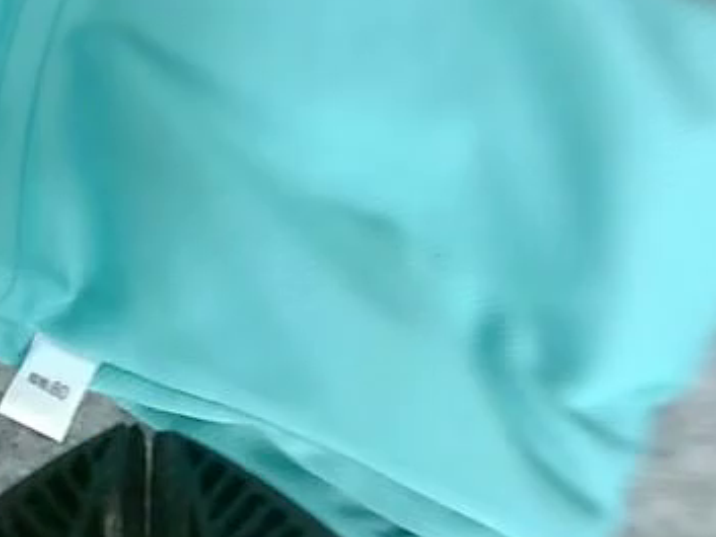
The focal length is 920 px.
Operator: Tell me the distance from the viewpoint to the surface at (104, 511). Answer in cm.
Robot: 10.9 centimeters
Operator: Tell me the distance from the viewpoint to the surface at (224, 75). Answer in cm.
Robot: 18.3 centimeters
Operator: Tell me the distance from the viewpoint to the surface at (477, 155). Answer in cm.
Robot: 19.7 centimeters
Operator: Tell me the distance from the viewpoint to the surface at (295, 367). Answer in cm.
Robot: 18.0 centimeters
Operator: Tell me the distance from the viewpoint to the surface at (211, 349). Answer in cm.
Robot: 18.1 centimeters
Operator: Tell me the distance from the viewpoint to the surface at (609, 347). Answer in cm.
Robot: 20.1 centimeters
